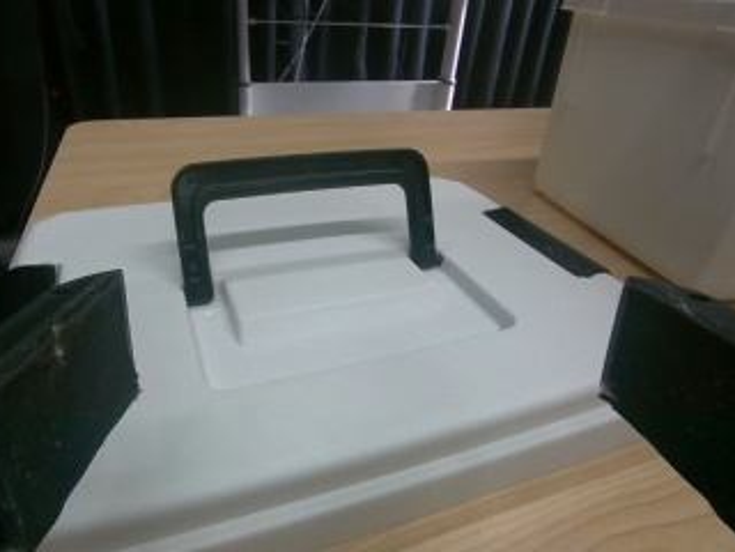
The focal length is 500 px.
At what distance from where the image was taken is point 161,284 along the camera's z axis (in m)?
0.185

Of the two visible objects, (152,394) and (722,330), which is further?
(152,394)

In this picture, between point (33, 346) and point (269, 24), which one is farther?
point (269, 24)

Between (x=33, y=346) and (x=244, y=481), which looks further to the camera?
(x=244, y=481)

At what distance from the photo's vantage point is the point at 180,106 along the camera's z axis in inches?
70.35

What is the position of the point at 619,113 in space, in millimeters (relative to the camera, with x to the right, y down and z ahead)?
(140, -91, 293)

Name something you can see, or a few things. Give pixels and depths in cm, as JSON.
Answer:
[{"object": "black latch", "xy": [540, 242], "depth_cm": 24.1}, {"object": "black carry handle", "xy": [306, 173], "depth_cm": 18.8}, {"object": "white lid", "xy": [318, 380], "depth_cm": 15.0}]

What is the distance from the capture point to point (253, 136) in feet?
1.462

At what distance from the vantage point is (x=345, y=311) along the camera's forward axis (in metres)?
0.184

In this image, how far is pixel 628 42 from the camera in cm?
28.3

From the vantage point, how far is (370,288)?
0.643ft

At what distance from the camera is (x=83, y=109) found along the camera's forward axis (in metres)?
1.470

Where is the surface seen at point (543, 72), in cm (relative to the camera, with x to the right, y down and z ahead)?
(75.9, -88.8, 224.8)

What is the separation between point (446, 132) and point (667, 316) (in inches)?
17.96

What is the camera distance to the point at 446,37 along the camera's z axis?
2.104m

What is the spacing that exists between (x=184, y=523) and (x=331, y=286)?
0.102 m

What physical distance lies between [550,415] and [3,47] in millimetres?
1668

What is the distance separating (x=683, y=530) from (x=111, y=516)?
0.508 feet
